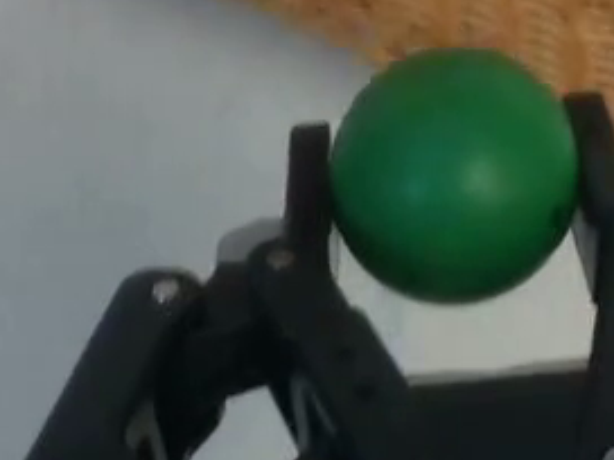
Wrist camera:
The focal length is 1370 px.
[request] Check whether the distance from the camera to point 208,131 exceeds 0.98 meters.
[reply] no
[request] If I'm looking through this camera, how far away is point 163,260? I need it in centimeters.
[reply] Its depth is about 50.2 centimeters.
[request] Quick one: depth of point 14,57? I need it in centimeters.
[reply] The depth is 46.0 centimeters.
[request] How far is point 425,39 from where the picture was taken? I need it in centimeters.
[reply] Looks like 39.6 centimeters.
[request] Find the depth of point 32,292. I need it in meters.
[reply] 0.510 meters.
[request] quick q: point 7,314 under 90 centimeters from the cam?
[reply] yes
